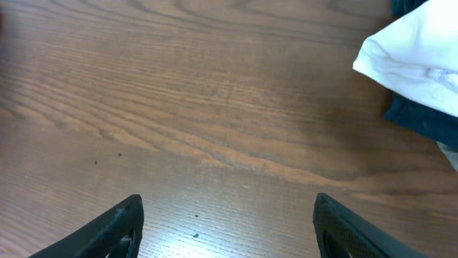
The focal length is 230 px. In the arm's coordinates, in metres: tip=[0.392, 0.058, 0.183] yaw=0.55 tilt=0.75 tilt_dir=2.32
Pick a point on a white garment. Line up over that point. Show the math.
White garment: at (408, 56)
Where the gripper would land: (256, 205)
Error right in the image: about 0.158 m
Error up in the image: about 0.141 m
Image right, in the arm's axes = (cos(yaw), sin(yaw)) = (cos(0.55), sin(0.55)) = (0.853, 0.523)
Image up, in the arm's axes = (-sin(yaw), cos(yaw)) = (-0.523, 0.853)
Move = error right * image right + error up * image up = 0.158 * (0.853, 0.523) + 0.141 * (-0.523, 0.853) = (0.061, 0.203) m
New position = tip + move = (0.392, 0.058) + (0.061, 0.203) = (0.453, 0.261) m
Distance to move = sqrt(0.061^2 + 0.203^2) = 0.212 m
Already lined up (within 0.02 m)? 0.212 >= 0.02, so no
